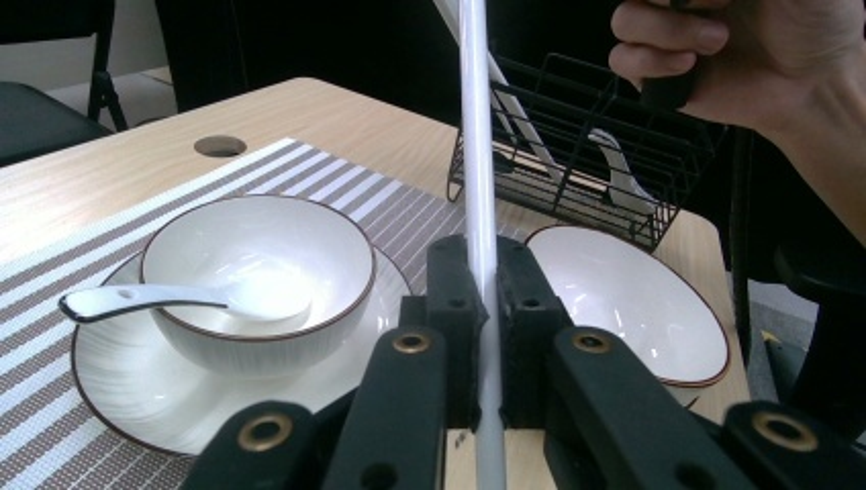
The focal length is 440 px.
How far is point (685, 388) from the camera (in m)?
0.194
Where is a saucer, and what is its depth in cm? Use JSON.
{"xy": [158, 399], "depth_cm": 22.6}
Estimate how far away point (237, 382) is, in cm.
24.3
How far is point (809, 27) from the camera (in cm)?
19.8
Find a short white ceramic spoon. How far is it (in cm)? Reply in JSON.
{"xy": [260, 301], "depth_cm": 24.6}
